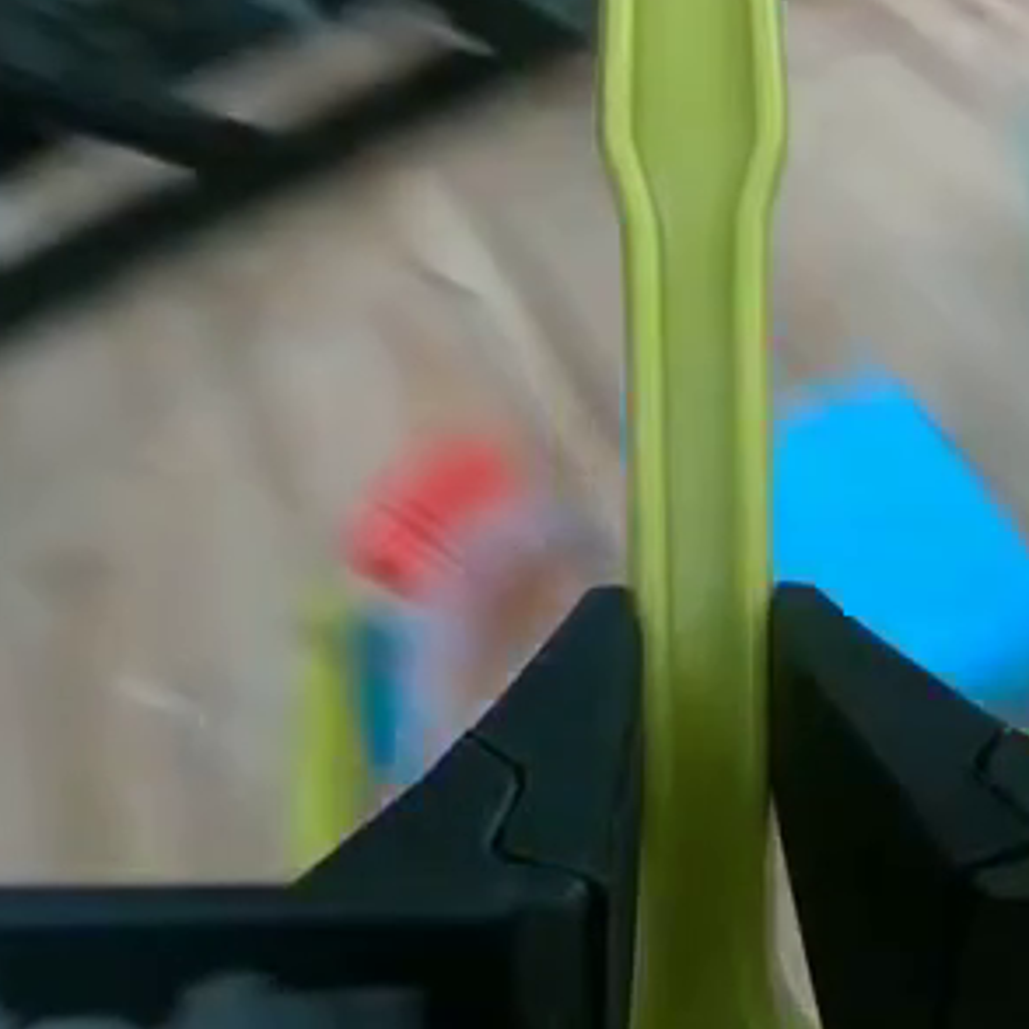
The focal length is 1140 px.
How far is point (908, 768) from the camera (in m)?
0.07
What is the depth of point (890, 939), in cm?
7.0
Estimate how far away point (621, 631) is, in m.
0.09
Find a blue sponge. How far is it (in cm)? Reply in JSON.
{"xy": [894, 533], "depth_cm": 29.9}
